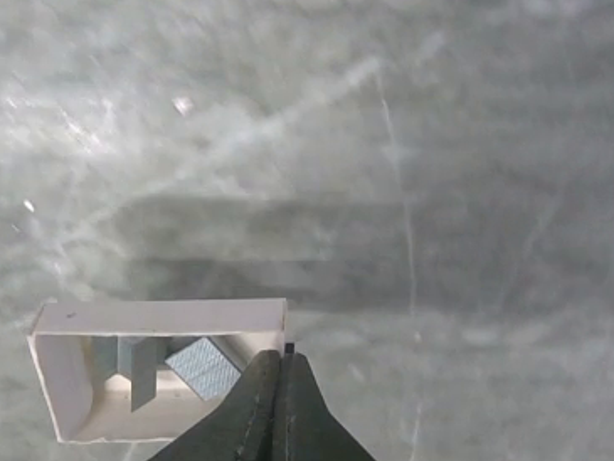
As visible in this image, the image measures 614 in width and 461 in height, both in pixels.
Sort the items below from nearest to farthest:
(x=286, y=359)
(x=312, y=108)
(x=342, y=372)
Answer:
(x=286, y=359), (x=312, y=108), (x=342, y=372)

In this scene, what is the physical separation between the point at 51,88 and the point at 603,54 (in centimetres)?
12.6

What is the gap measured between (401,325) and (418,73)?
6.8cm

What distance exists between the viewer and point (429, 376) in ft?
0.625

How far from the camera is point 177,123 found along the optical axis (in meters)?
0.159

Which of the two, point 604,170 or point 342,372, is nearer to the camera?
point 604,170

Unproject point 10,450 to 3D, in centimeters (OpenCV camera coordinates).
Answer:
(-9.3, 6.9, 20.1)

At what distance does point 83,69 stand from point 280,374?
0.083m

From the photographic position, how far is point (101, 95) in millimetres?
156

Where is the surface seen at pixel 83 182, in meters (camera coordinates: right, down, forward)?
(-0.055, -0.012, 0.164)

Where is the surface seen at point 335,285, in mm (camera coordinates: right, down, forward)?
(8, 15, 177)

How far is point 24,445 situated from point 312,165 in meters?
0.127

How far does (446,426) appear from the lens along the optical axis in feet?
0.651

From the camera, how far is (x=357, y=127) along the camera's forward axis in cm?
15.9

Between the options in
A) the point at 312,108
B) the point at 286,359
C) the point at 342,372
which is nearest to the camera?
the point at 286,359

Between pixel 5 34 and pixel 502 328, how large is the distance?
0.475ft

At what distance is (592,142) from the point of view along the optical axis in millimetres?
161

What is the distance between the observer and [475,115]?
0.158 m

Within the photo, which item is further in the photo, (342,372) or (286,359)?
(342,372)

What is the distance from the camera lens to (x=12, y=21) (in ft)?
0.488

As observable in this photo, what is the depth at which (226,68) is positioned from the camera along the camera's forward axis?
153mm

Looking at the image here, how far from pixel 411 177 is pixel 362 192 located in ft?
0.041

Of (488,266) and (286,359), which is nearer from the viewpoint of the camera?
(286,359)
